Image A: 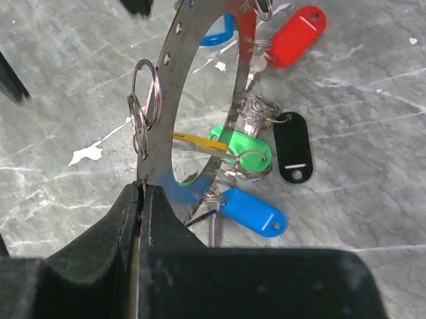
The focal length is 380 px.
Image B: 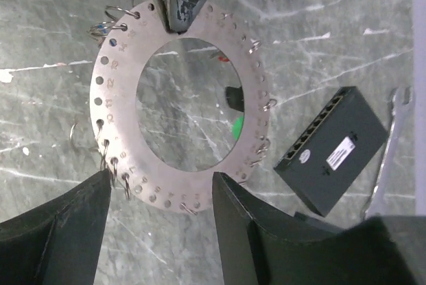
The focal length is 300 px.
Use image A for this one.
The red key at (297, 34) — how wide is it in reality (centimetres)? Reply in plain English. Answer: 2.2 centimetres, roughly.
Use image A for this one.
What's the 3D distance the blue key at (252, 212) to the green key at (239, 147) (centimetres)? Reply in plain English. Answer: approx 4.5 centimetres
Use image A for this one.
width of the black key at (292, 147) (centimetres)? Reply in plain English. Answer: Maybe 2.2 centimetres.
